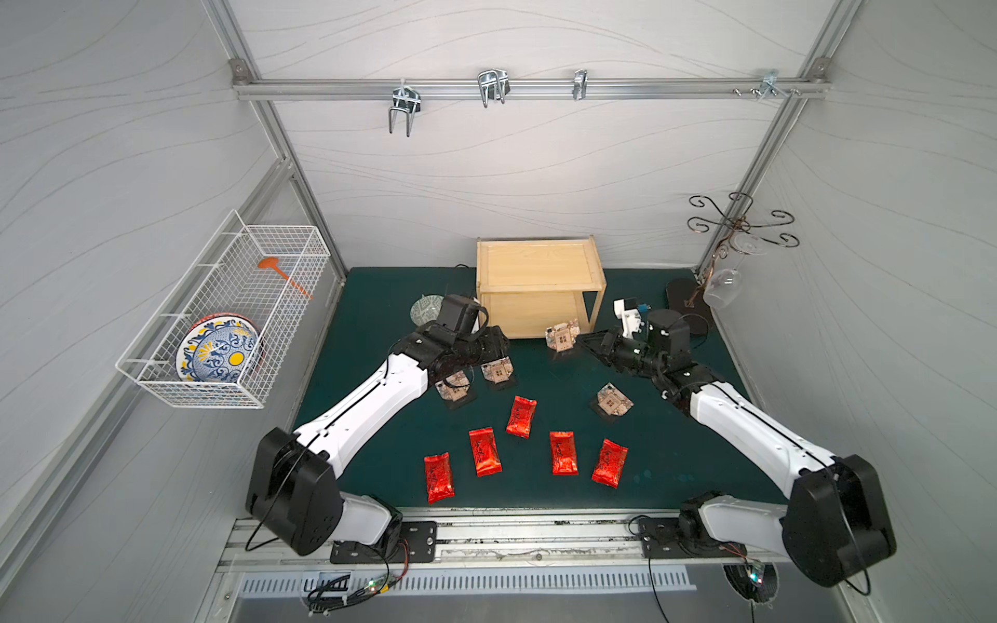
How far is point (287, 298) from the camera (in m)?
0.670
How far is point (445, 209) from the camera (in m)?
1.085
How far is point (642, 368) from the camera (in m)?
0.705
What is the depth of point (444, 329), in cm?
62.6
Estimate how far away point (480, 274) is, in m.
0.926
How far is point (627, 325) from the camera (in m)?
0.754
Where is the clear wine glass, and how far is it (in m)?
(724, 284), 0.909 m
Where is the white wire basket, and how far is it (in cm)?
(261, 282), 77.4 cm
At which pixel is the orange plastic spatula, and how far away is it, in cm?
(268, 262), 79.9 cm
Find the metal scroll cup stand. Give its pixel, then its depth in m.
(698, 225), 0.877 m
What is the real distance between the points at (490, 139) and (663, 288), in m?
0.673
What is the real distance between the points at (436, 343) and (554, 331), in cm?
32.3
